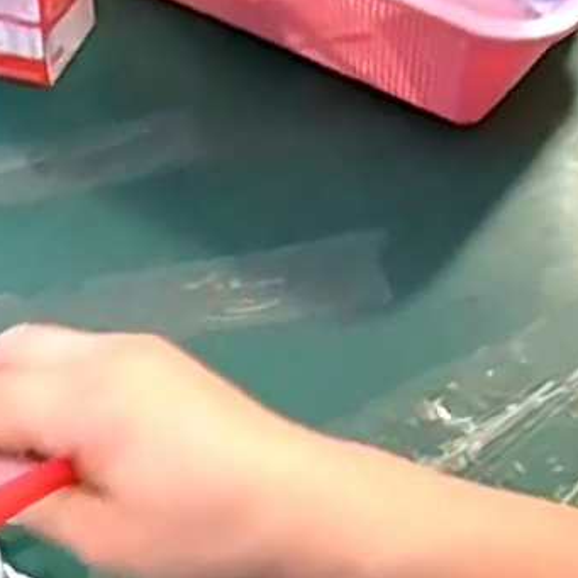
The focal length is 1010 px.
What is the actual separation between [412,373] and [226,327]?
8.4cm

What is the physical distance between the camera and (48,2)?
52.3 cm

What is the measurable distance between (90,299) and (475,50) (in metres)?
0.211

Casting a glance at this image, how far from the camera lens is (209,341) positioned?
1.474 feet

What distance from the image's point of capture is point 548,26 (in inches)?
19.22

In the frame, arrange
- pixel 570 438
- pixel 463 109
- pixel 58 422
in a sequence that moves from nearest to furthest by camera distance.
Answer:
1. pixel 58 422
2. pixel 570 438
3. pixel 463 109

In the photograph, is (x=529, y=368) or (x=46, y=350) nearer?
(x=46, y=350)

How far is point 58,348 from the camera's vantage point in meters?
0.290

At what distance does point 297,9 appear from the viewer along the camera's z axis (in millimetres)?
544

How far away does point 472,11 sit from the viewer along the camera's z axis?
1.635 feet

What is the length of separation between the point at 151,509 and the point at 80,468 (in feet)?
0.077

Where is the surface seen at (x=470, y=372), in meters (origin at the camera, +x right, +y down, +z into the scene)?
(0.077, 0.036, 0.450)

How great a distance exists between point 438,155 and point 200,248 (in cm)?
13.7

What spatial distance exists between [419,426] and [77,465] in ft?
0.618

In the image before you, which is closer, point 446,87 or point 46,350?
point 46,350

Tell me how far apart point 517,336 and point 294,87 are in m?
0.188

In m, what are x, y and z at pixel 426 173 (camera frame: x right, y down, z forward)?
(0.068, -0.058, 0.533)

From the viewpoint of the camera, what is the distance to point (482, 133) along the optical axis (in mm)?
552

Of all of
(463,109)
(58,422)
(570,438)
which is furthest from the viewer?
(463,109)

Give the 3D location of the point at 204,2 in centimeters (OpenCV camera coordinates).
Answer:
(-4.8, -16.0, 57.8)

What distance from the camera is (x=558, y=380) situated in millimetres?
449

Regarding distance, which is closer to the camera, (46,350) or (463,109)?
(46,350)

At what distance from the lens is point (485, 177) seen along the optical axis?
1.762 ft
